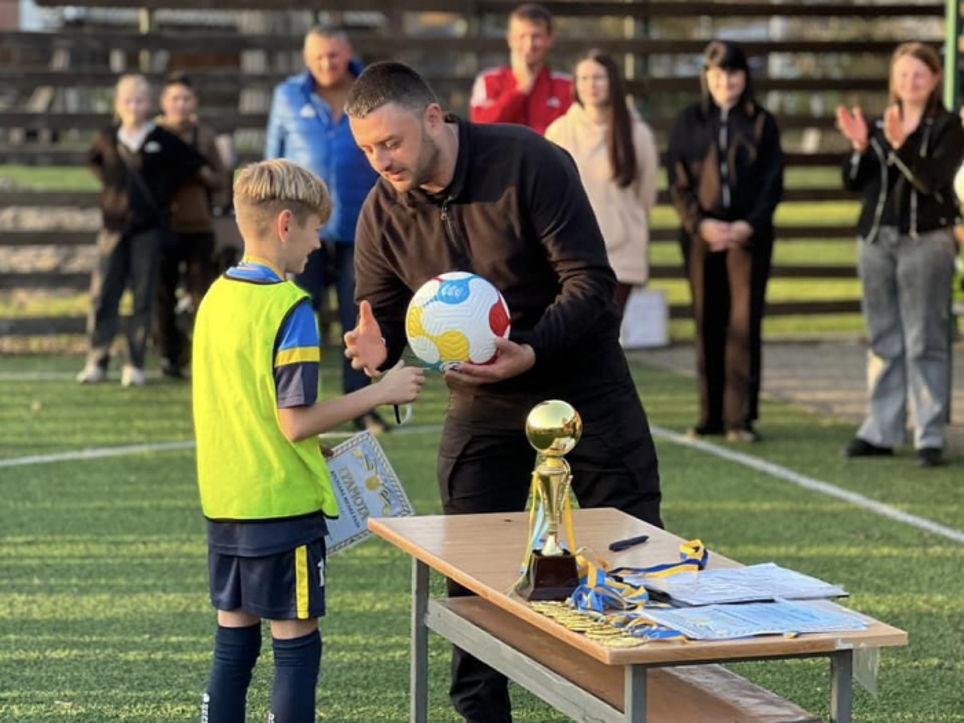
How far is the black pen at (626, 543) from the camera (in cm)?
429.5
